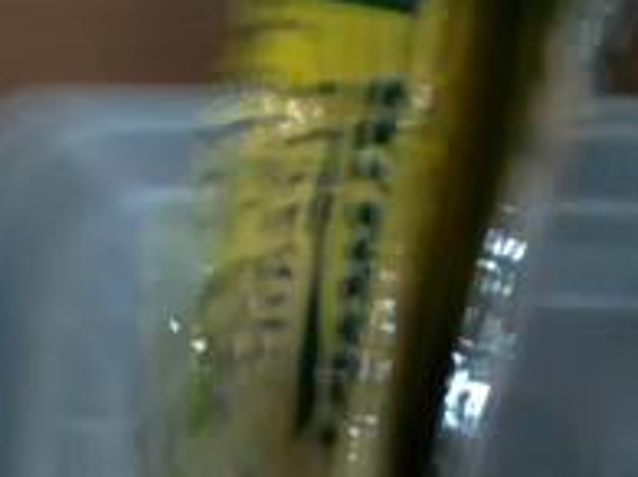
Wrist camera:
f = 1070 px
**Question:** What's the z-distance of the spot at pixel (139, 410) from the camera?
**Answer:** The camera is separated from the spot at pixel (139, 410) by 244 millimetres.

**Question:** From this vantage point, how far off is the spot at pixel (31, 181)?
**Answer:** The spot at pixel (31, 181) lies at roughly 267 millimetres from the camera.

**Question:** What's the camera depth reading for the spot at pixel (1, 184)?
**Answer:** The camera is separated from the spot at pixel (1, 184) by 267 millimetres.

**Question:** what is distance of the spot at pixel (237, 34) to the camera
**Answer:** Seen from the camera, the spot at pixel (237, 34) lies at a depth of 274 millimetres.

